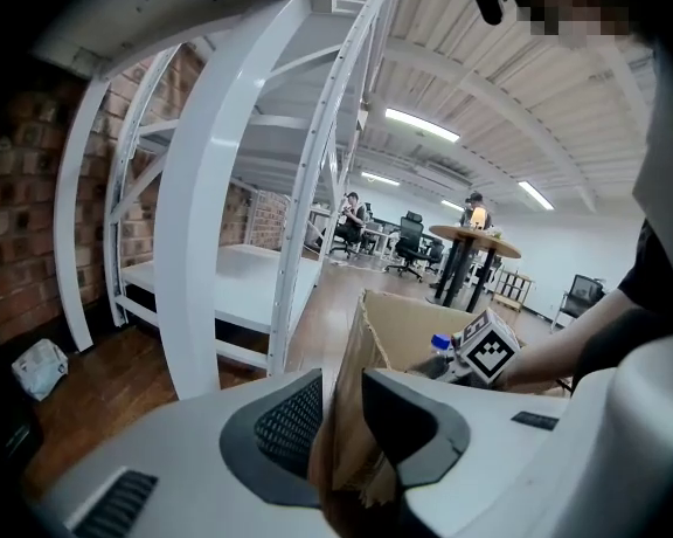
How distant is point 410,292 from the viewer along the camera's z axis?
6.068ft

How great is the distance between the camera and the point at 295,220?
0.896 ft

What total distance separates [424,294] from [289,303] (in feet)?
6.622

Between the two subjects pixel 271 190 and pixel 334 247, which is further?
pixel 334 247

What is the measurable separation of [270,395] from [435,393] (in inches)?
2.93

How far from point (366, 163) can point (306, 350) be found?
5.105 m

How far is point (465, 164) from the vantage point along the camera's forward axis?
285.4 centimetres

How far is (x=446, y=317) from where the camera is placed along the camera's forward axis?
0.411 meters

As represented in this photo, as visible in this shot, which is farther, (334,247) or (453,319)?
(334,247)

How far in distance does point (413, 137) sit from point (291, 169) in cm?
366.4

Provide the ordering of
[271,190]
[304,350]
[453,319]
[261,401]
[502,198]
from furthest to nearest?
[502,198], [271,190], [304,350], [453,319], [261,401]

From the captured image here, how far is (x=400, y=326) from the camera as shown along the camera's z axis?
16.67 inches

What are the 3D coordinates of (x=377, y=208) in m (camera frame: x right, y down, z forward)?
(1.141, -1.689, 4.709)

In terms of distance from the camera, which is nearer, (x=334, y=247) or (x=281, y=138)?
(x=281, y=138)

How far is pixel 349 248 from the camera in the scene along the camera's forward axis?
3.706 m

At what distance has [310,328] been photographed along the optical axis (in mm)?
735

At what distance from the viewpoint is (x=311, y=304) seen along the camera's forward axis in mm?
969

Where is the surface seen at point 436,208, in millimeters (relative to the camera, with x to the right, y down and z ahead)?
(2784, -1724, 4408)

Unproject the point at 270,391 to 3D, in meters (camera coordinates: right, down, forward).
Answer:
(-0.032, 0.057, 0.071)

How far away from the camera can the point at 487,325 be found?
189mm

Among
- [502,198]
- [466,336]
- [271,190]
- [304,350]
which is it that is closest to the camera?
[466,336]

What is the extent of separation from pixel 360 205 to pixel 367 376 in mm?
3416

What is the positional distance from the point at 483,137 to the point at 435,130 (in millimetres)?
1251
